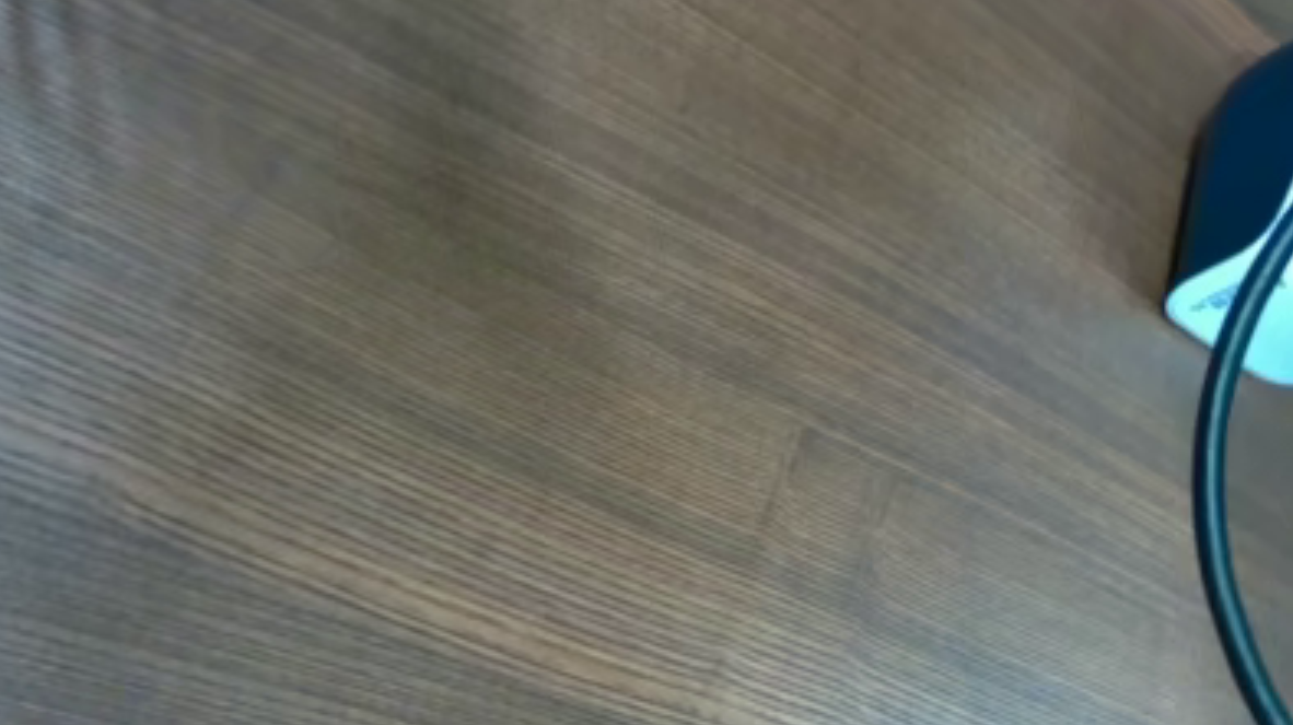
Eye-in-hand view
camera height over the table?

The camera is at 28.0 centimetres.

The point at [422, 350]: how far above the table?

Its height is 0.0 centimetres.

